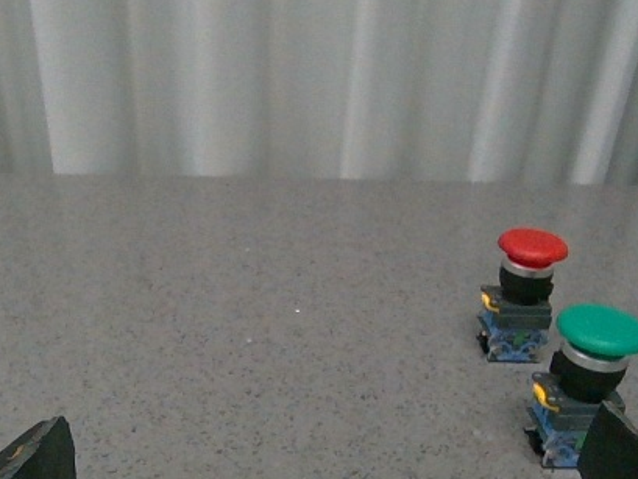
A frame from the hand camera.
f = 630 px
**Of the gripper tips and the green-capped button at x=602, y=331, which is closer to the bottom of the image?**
The gripper tips

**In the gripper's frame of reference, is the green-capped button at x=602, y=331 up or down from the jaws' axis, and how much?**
Down: 8.2 cm

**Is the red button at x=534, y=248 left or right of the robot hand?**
Right

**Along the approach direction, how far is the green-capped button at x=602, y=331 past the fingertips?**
15.2 cm

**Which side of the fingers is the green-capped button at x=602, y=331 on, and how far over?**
Right: 14.2 cm

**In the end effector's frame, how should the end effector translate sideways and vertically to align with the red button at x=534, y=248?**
Right: 14.3 cm, down: 8.2 cm

